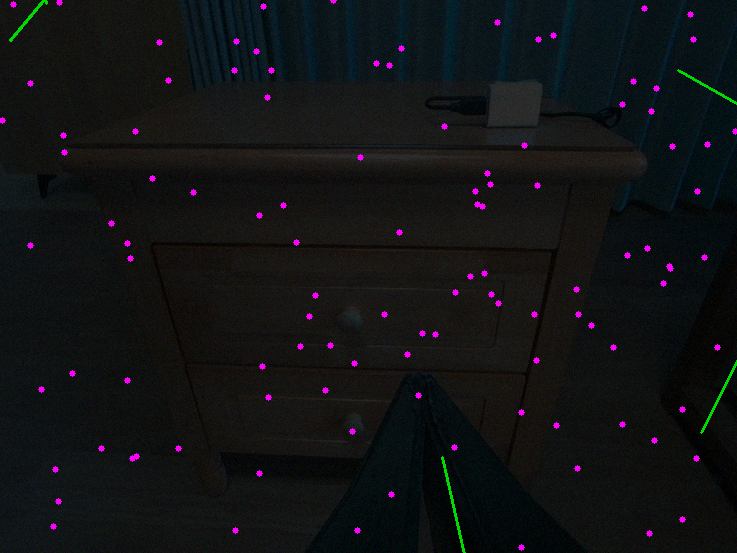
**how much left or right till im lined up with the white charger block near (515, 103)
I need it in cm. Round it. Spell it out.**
right by twelve centimetres

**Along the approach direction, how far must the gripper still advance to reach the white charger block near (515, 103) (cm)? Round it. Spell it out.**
thirty-seven centimetres

